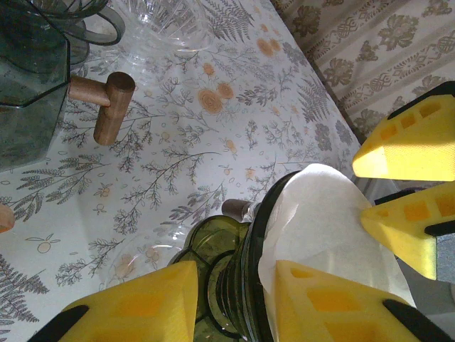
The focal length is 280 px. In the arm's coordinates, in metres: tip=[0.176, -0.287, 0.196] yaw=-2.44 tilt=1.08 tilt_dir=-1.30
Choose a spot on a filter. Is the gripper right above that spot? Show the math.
Filter: at (326, 221)
Spot straight below the gripper: (235, 273)
Gap right in the picture ≈ 0.066 m
Gap up in the picture ≈ 0.031 m
Picture right, in the arm's axes = (cos(yaw), sin(yaw)) = (cos(-2.44), sin(-2.44)) = (-0.764, -0.645)
Picture up, in the arm's axes = (-sin(yaw), cos(yaw)) = (0.645, -0.764)
Move = gap right * picture right + gap up * picture up = 0.066 * (-0.764, -0.645) + 0.031 * (0.645, -0.764) = (-0.030, -0.066) m
Goal = tip + move = (0.176, -0.287) + (-0.030, -0.066) = (0.146, -0.353) m
Distance to move = sqrt((-0.030)^2 + (-0.066)^2) = 0.072 m
Lined up (within 0.02 m)? 0.072 >= 0.02, so no
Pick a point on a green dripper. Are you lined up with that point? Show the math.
Green dripper: at (214, 250)
Spot straight below the gripper: (235, 273)
Gap right in the picture ≈ 0.036 m, after correcting for the viewing angle (in raw pixels, the point is left of the landing spot)
Gap up in the picture ≈ 0.024 m
Picture right, in the arm's axes = (cos(yaw), sin(yaw)) = (cos(-2.44), sin(-2.44)) = (-0.764, -0.645)
Picture up, in the arm's axes = (-sin(yaw), cos(yaw)) = (0.645, -0.764)
Move = gap right * picture right + gap up * picture up = 0.036 * (-0.764, -0.645) + 0.024 * (0.645, -0.764) = (-0.012, -0.042) m
Goal = tip + move = (0.176, -0.287) + (-0.012, -0.042) = (0.164, -0.329) m
Distance to move = sqrt((-0.012)^2 + (-0.042)^2) = 0.044 m
Lined up (within 0.02 m)? 0.044 >= 0.02, so no
